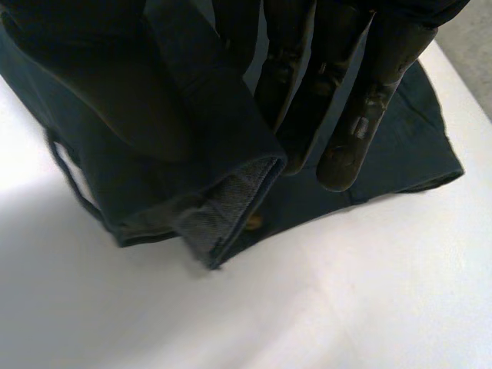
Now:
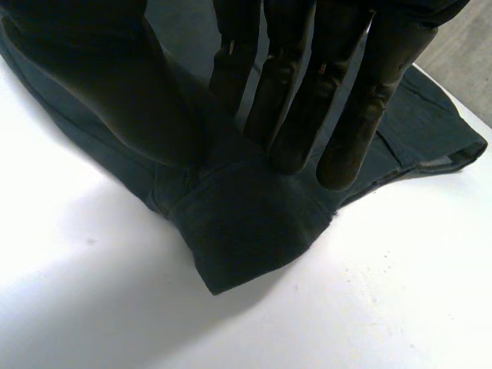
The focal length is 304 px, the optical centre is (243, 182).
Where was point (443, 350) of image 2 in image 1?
[291, 319]
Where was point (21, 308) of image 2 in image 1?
out of view
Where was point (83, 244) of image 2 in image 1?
out of view
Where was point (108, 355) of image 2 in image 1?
out of view
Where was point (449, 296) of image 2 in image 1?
[322, 267]
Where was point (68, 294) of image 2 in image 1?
out of view
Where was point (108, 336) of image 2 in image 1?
out of view
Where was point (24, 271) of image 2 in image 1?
out of view
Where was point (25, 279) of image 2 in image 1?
out of view
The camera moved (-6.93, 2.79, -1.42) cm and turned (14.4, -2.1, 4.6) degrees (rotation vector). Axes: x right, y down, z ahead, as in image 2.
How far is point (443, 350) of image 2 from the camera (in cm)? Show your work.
In image 1: (291, 319)
Lens distortion: small
Without the rotation = (291, 319) rotated by (-14.4, 2.1, -4.6) degrees = (328, 421)
Shift in x = 328 - 443 = -115 px
Pixels from centre = 328 - 243 = 85 px
Depth = (focal length × move right - pixels from centre × move ahead) / shift = (304 × (-6.93) - 85 × (-1.42)) / (-115) = (-2106.72 - (-120.7)) / (-115) = -1986.02 / (-115) = 17.3 cm
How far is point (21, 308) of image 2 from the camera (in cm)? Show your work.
In image 1: out of view, so can't triangulate
Depth ≈ 10.5 cm
